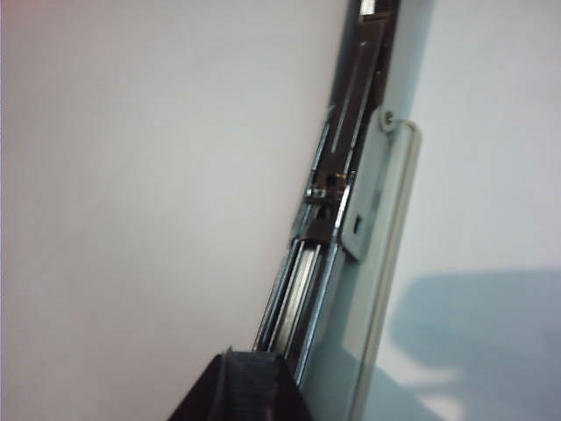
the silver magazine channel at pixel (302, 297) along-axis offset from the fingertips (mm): 25
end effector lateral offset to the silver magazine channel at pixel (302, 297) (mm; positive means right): +14
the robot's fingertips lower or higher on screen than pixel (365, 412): higher
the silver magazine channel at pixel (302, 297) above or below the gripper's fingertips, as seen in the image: above
